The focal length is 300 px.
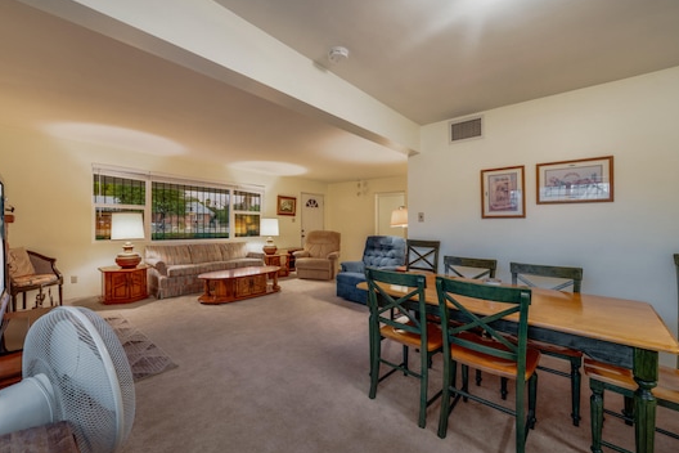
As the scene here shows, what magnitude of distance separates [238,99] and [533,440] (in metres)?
3.31

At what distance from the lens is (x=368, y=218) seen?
7.55m

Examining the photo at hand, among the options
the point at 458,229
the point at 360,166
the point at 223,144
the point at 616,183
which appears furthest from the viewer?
the point at 360,166

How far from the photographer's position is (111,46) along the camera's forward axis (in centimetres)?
195

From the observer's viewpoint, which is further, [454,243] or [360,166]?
[360,166]

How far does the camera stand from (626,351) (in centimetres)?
140

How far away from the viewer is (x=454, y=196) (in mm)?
3506

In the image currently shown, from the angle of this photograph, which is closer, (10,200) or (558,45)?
(558,45)

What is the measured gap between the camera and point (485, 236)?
3.31 metres

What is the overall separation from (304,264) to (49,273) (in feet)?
13.0

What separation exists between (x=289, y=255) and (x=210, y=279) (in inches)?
102

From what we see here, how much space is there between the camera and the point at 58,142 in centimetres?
394

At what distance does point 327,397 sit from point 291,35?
2.40m

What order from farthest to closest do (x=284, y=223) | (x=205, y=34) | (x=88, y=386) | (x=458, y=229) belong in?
(x=284, y=223), (x=458, y=229), (x=205, y=34), (x=88, y=386)

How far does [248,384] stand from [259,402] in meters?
0.25

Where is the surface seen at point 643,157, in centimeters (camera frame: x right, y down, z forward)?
(243, -55, 263)

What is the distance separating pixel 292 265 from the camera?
6910 mm

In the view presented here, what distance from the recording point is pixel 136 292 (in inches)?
168

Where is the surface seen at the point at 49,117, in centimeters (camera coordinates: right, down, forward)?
(-334, -124, 321)

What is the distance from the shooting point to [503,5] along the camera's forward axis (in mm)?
1772

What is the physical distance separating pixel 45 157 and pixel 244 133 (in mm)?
2814

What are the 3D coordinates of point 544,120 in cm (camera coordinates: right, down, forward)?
(192, -100, 302)

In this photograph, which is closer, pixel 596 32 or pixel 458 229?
pixel 596 32
